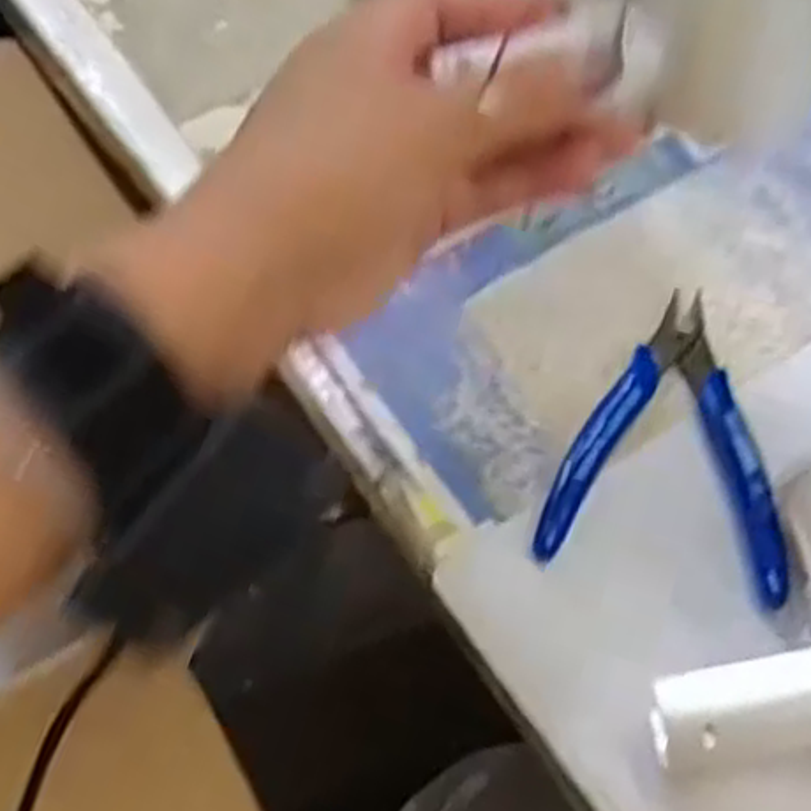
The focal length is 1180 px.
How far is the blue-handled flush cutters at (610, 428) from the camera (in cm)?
40.6
